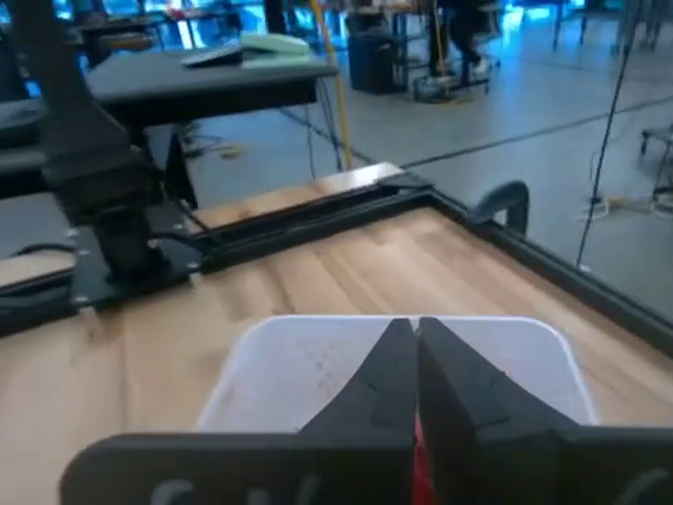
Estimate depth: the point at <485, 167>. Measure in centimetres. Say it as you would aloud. two hundred sixty-five centimetres
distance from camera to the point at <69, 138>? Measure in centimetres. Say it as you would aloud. forty-two centimetres
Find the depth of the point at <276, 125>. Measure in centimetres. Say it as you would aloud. three hundred eighty centimetres
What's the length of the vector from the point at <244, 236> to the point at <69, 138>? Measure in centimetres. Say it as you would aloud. twenty-one centimetres
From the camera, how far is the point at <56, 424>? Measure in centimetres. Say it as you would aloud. thirty-six centimetres
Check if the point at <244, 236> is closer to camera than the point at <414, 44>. yes
